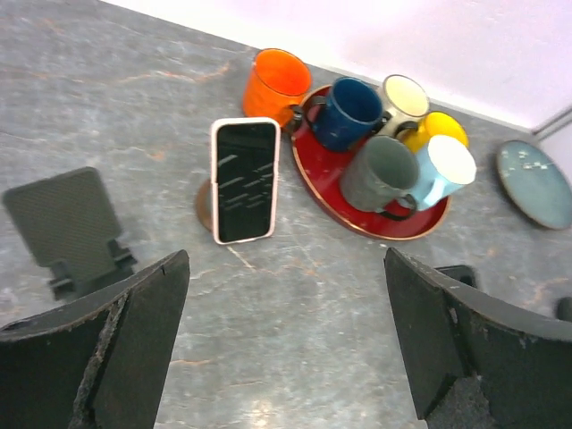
Planning a pinch grasp on the black phone near x=245, y=143: how wide is it in inches? Round it. Don't use digits. -> three inches
Is the orange mug near x=264, y=91 nearer to the camera than the pink-cased phone near x=231, y=121, or the other way round? -> the pink-cased phone
what is distance of the black phone near x=245, y=143 to the camera
I need it in inches. Round it. Don't use digits. -> fifteen inches
